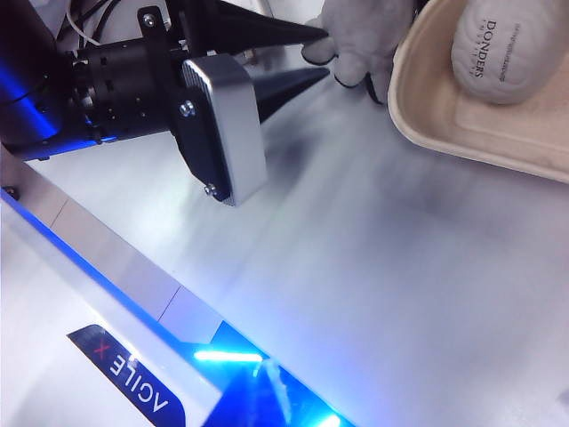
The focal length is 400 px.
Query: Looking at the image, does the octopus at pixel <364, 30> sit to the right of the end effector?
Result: Yep
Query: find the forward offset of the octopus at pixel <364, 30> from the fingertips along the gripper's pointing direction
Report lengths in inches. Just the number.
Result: 8.3
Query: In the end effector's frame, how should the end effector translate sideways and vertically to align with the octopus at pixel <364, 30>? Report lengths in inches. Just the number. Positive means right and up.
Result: (2.0, 1.8)
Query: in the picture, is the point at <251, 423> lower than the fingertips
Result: Yep
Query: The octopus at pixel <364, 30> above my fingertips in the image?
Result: Yep
